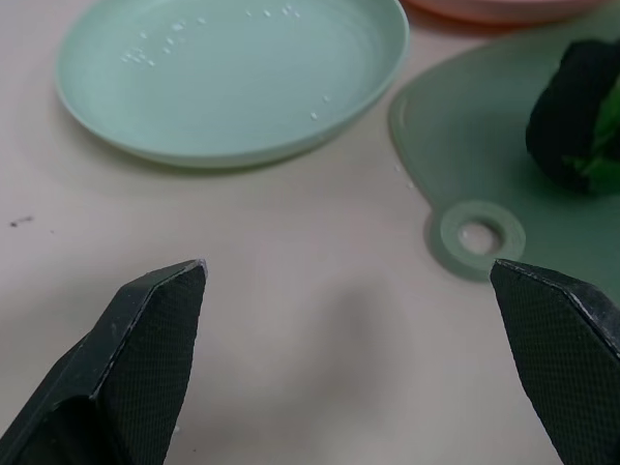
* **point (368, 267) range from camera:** 16.7cm
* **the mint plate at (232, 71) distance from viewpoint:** 23.7cm
